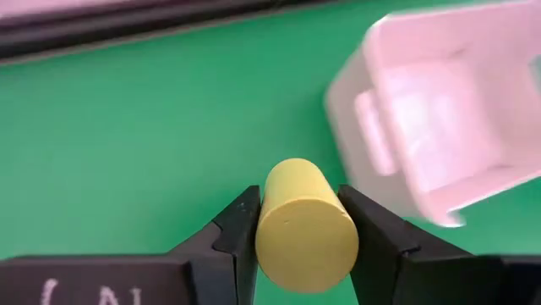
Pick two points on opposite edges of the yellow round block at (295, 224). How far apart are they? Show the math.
Physical size ≈ 2.8 cm
Opposite edges: (258, 218), (357, 236)
Size in the image = √((357 - 258)² + (236 - 218)²) = 101 px
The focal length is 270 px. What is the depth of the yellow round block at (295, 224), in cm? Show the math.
Depth = focal length × physical size / size in the image = 270 × 2.8 / 101 = 7.5 cm
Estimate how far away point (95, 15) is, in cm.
18.4
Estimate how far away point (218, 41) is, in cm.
23.1
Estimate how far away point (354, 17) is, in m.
0.27
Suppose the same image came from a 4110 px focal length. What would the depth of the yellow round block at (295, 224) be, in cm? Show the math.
Depth = focal length × physical size / size in the image = 4110 × 2.8 / 101 = 113.9 cm
